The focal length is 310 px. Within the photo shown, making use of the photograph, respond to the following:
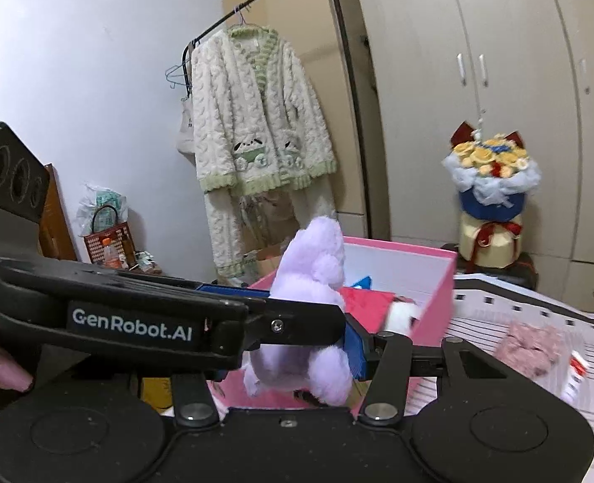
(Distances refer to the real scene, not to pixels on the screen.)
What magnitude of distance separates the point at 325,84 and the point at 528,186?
0.921m

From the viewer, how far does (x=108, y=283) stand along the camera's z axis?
0.075m

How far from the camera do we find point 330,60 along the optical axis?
3.782ft

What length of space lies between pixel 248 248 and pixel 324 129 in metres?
0.786

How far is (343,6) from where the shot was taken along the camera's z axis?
106.0 centimetres

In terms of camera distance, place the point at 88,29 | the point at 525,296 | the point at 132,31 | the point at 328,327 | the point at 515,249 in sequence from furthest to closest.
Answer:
the point at 132,31
the point at 88,29
the point at 515,249
the point at 525,296
the point at 328,327

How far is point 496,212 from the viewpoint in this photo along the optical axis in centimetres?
68.3

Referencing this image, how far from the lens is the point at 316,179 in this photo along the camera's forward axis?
52.31 inches

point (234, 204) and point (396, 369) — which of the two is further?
point (234, 204)

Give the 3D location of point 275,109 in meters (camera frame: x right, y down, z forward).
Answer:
(-0.080, -0.501, 1.111)

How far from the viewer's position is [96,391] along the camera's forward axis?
5.4 cm

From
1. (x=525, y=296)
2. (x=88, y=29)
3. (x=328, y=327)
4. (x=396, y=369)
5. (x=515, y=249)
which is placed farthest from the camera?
(x=88, y=29)

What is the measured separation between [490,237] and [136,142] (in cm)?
153.8

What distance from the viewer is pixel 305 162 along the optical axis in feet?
4.060

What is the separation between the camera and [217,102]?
96.6 cm

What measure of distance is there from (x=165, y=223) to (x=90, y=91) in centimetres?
80.9

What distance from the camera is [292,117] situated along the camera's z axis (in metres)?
1.182

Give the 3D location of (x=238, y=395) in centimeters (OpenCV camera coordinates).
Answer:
(-5.7, 15.0, 27.4)

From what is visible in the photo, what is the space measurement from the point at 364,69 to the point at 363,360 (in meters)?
1.380

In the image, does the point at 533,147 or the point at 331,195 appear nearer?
the point at 533,147

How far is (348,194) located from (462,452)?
1.367 meters

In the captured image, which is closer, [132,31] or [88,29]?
[88,29]

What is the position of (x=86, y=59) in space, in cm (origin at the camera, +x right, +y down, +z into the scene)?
(-101.4, -90.3, 106.8)
